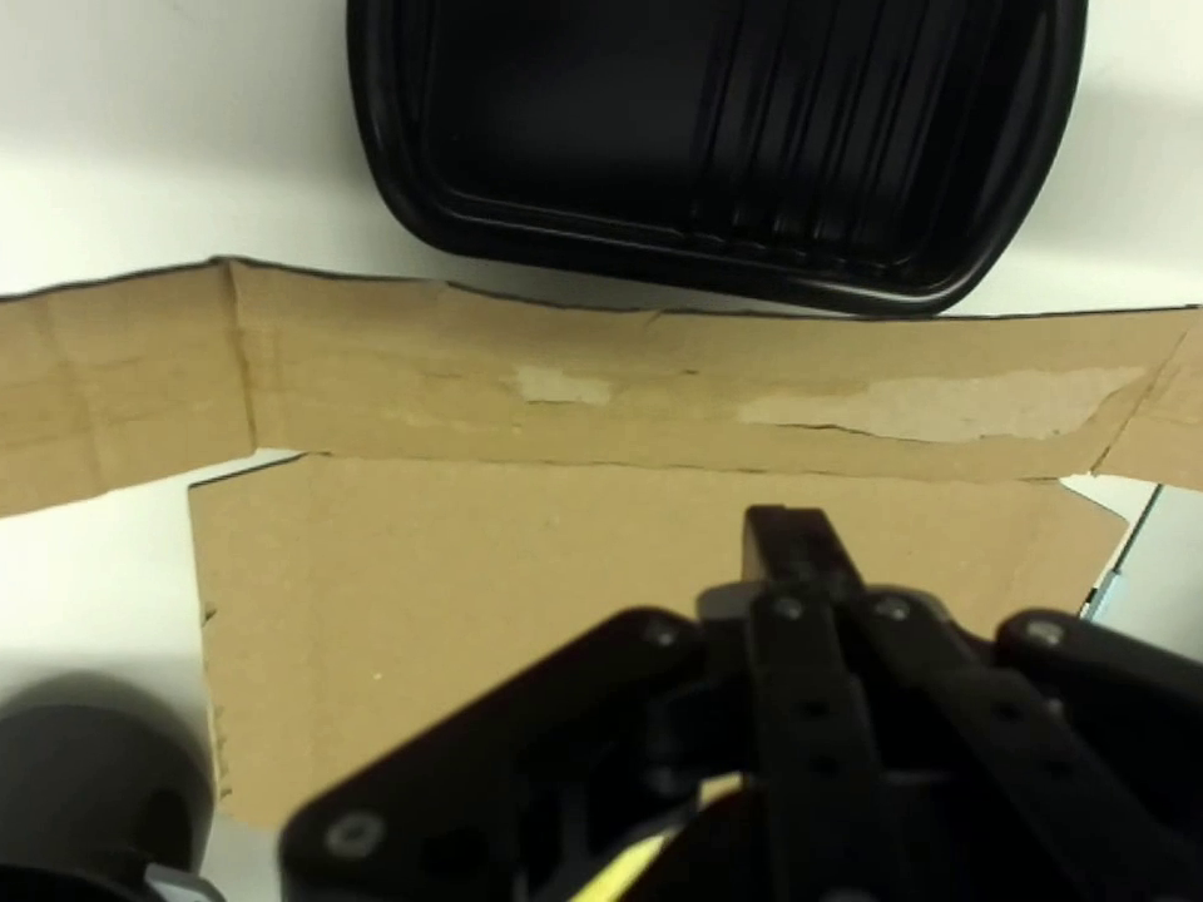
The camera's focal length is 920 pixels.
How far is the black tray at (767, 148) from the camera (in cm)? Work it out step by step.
Physical span: about 24.4 cm
Opposite edges: (369, 157), (1053, 157)
Span in the image = 1053 - 369 = 684 px
Distance from the camera = focal length * physical span / span in the image = 920 * 24.4 / 684 = 32.8 cm
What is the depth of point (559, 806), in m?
0.10
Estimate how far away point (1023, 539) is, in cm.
28.4
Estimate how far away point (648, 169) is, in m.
0.34
